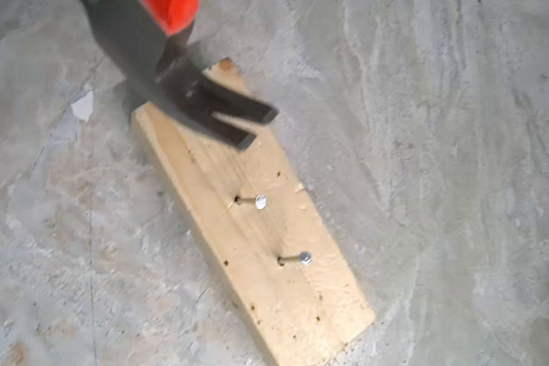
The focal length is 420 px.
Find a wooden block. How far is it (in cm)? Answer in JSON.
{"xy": [303, 305], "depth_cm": 28.3}
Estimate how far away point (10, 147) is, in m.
0.286
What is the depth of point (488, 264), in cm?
37.2
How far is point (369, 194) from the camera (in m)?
0.350
